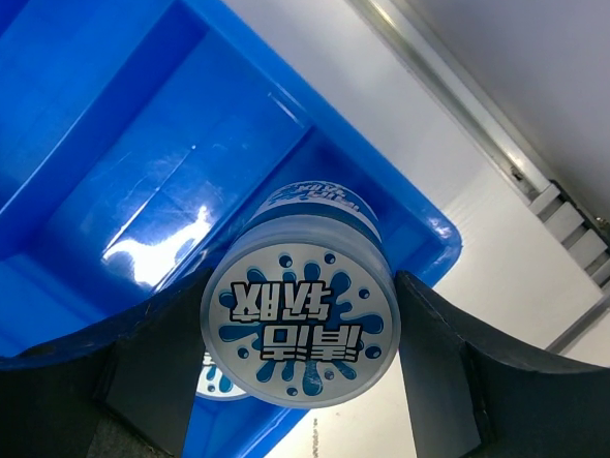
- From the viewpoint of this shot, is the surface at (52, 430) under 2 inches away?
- No.
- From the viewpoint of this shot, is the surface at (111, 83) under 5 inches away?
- No.
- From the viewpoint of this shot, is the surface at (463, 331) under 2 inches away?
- No.
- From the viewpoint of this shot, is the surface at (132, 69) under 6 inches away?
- No.
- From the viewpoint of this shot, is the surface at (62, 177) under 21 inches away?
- Yes.
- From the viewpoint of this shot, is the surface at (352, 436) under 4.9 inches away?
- No.
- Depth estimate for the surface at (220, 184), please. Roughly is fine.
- 10 inches.
